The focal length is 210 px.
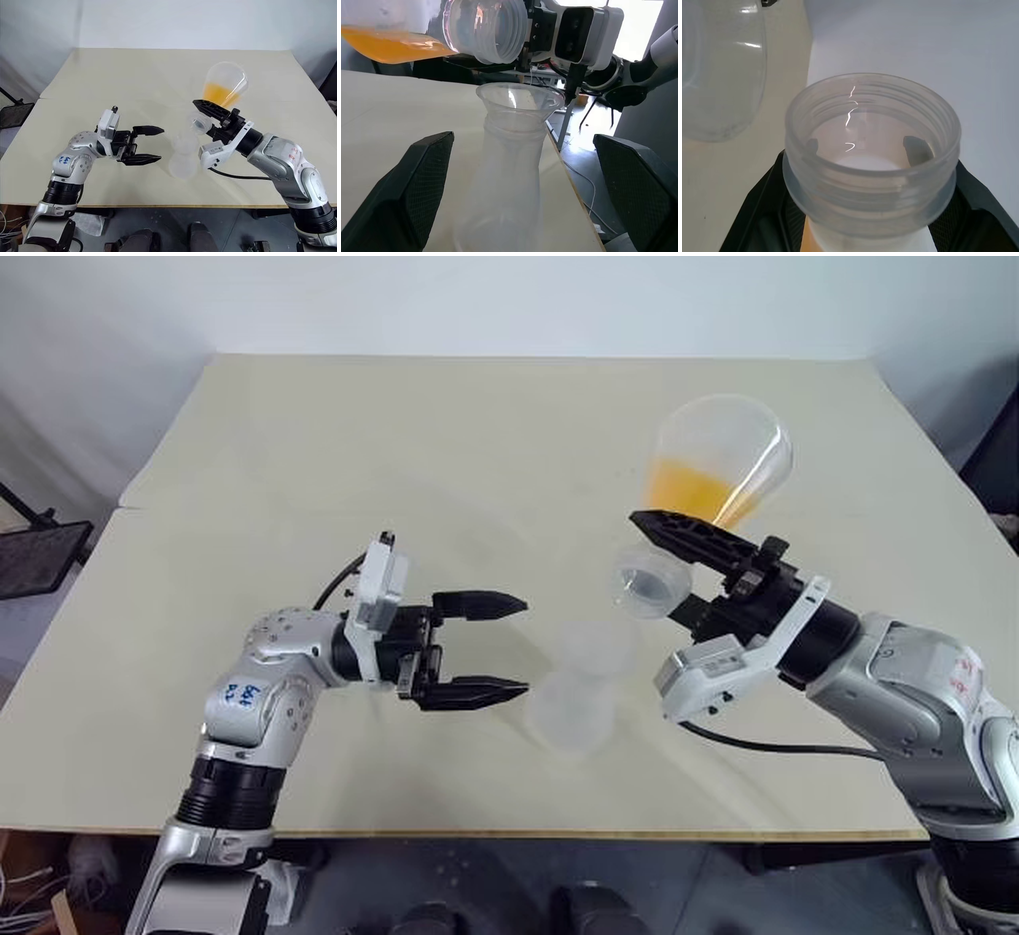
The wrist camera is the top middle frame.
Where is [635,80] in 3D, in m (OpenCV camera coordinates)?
(0.178, -0.066, 0.293)

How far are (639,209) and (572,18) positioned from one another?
0.539 ft

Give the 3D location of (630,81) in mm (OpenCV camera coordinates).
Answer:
(174, -66, 298)

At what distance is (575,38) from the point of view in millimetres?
183

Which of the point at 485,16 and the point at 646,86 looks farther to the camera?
the point at 646,86

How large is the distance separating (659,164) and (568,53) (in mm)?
151

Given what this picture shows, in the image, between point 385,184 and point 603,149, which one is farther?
point 603,149

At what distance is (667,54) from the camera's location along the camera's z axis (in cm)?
23.1

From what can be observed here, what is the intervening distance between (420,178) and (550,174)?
0.972 ft

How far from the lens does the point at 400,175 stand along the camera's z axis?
0.200 ft

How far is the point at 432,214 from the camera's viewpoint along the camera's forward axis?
0.07m

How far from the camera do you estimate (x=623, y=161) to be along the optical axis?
7.7 centimetres

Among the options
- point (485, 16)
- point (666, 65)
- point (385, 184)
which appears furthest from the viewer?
point (666, 65)

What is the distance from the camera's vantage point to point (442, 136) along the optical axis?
0.296 feet

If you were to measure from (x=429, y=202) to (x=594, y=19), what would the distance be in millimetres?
172

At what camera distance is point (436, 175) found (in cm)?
7.7

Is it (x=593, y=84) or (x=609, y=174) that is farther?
(x=593, y=84)

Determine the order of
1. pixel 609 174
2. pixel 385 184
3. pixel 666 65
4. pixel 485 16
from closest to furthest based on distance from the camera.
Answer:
pixel 385 184
pixel 609 174
pixel 485 16
pixel 666 65

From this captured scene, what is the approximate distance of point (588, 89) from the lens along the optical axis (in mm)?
328

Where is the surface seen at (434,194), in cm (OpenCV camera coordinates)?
(-2.8, 2.5, 7.6)

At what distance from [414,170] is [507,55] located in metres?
0.11

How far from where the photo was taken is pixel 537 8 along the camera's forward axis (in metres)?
0.17
